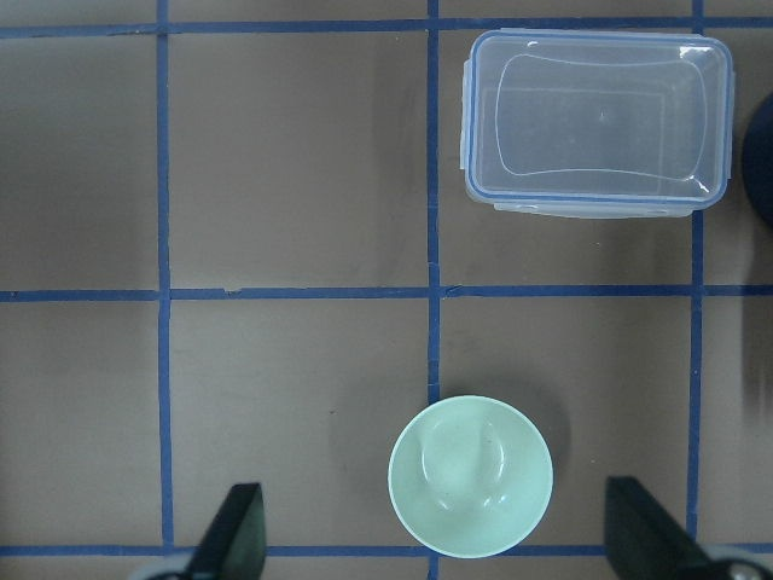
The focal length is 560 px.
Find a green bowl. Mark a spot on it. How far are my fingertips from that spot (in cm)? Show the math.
Where the fingertips would meet: at (430, 492), depth ≈ 16.0 cm
Green bowl: at (471, 465), depth ≈ 50.3 cm
Ahead = object depth - fingertip depth = 50.3 - 16.0 = 34.3 cm
Right of the fingertips ≈ 6.2 cm
Down from the fingertips ≈ 10.0 cm
Straight-line distance = √(ahead² + right² + down²) = √(34.3² + 6.2² + 10.0²) = 36.3 cm
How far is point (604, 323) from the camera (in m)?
0.50
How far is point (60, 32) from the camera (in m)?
0.50
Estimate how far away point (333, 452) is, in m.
0.51
